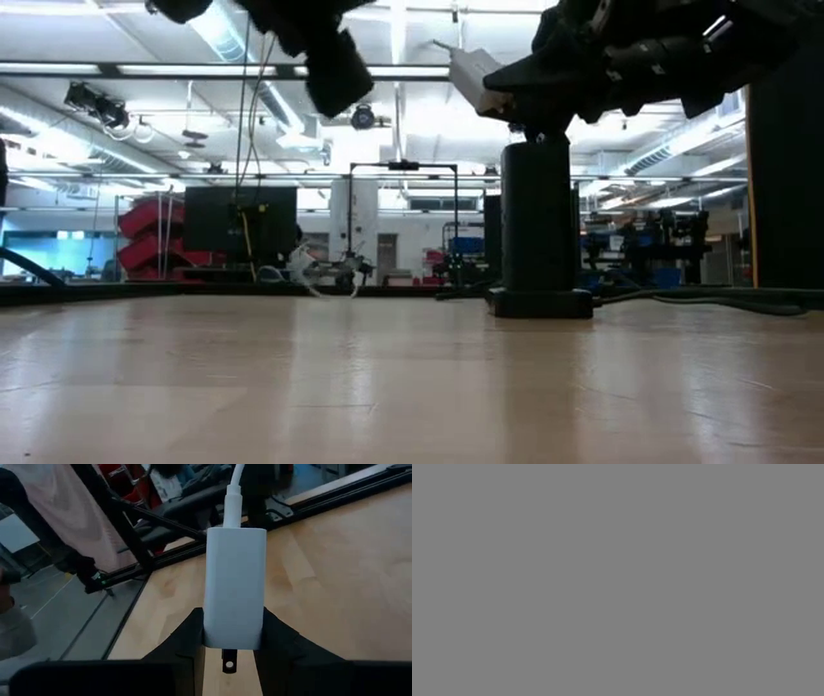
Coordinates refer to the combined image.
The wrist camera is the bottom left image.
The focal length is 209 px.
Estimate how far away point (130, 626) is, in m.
0.454
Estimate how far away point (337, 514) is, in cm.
48.1
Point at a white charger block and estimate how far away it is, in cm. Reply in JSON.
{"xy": [235, 586], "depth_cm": 8.5}
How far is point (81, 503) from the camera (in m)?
1.819
